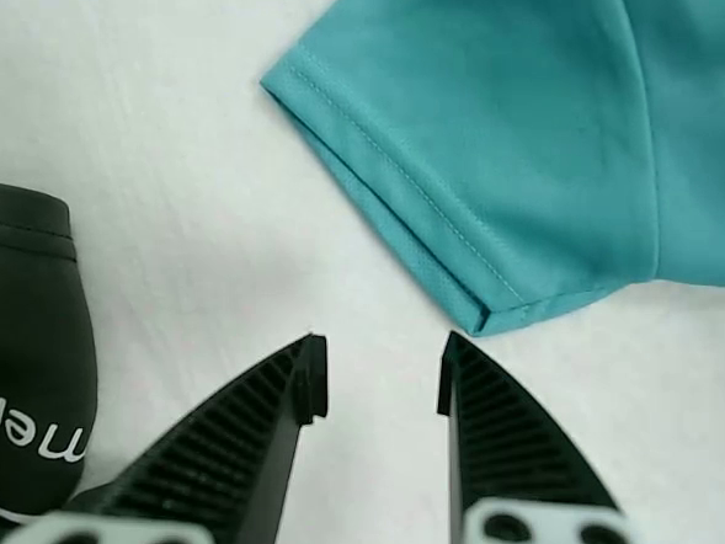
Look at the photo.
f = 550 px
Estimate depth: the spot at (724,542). roughly 18.2 cm
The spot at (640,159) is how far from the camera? roughly 16.8 cm
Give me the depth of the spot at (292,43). roughly 17.8 cm
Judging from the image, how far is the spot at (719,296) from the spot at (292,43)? roughly 15.5 cm
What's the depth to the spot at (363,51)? roughly 17.5 cm
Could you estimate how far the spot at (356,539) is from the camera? roughly 19.5 cm
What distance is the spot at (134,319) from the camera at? roughly 19.4 cm
